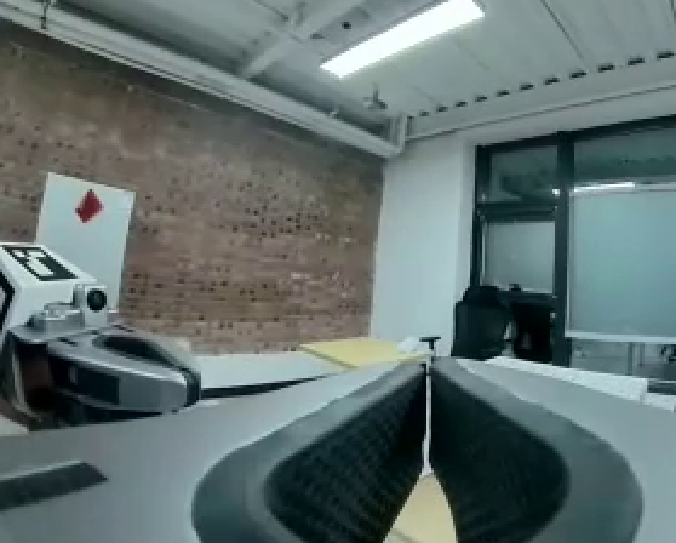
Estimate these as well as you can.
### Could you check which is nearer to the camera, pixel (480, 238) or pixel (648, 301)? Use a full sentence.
Between pixel (480, 238) and pixel (648, 301), the one that comes first in depth is pixel (648, 301).

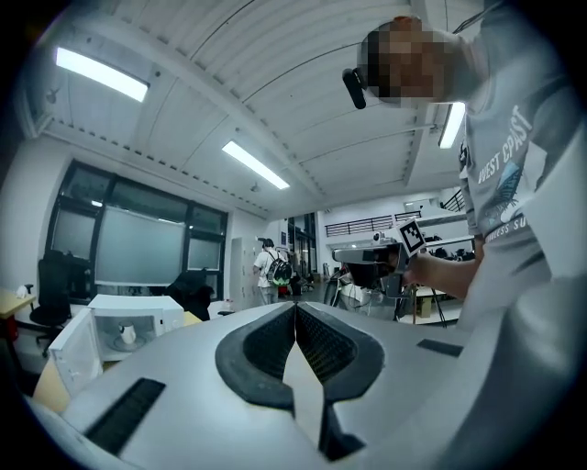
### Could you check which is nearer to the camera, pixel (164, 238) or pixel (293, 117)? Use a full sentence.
Between pixel (164, 238) and pixel (293, 117), the one that comes first in depth is pixel (293, 117).

